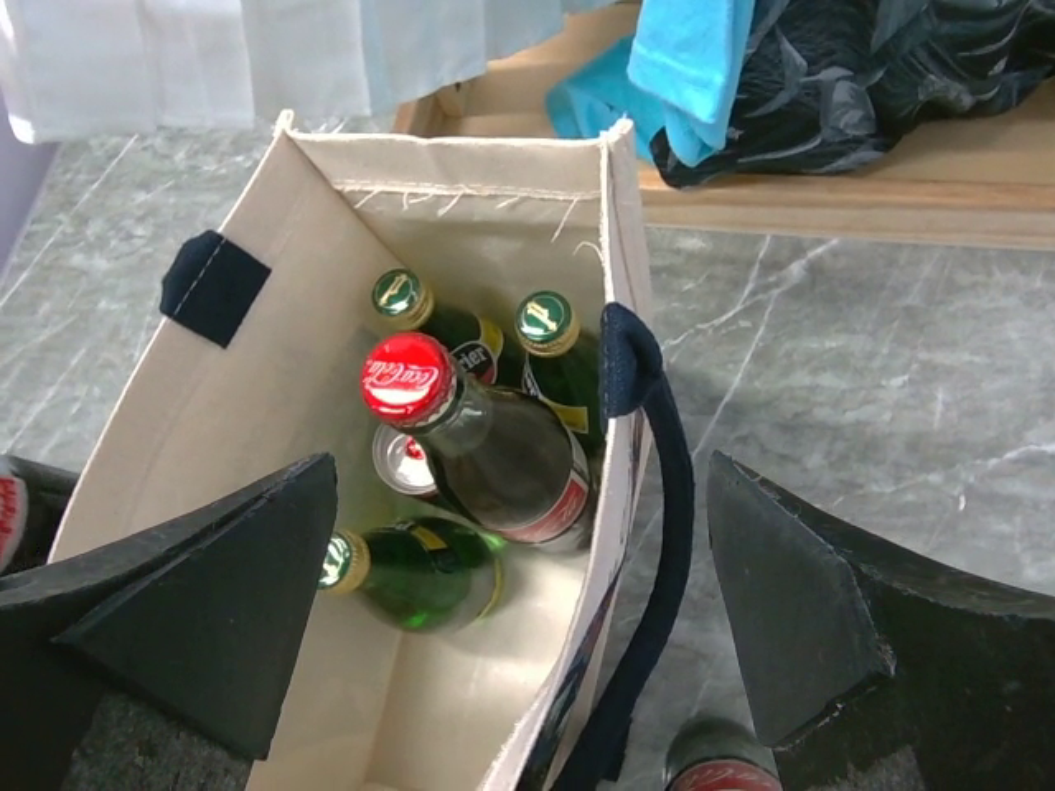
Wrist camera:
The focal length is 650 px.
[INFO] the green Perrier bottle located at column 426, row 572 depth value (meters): 0.33
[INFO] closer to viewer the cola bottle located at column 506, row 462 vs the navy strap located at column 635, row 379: navy strap
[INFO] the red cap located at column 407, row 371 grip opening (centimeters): 3
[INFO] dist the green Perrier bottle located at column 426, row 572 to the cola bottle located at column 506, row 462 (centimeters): 12
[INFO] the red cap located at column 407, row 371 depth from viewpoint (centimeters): 18
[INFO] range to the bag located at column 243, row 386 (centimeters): 28
